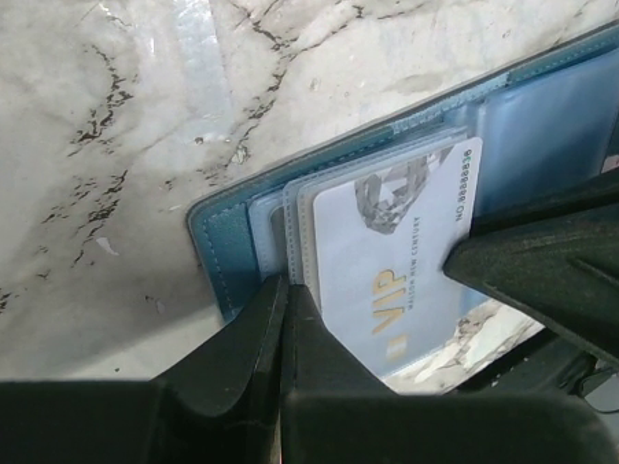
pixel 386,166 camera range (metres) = 0.138
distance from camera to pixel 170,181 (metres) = 0.119
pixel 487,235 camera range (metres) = 0.168
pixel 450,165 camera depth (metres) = 0.149
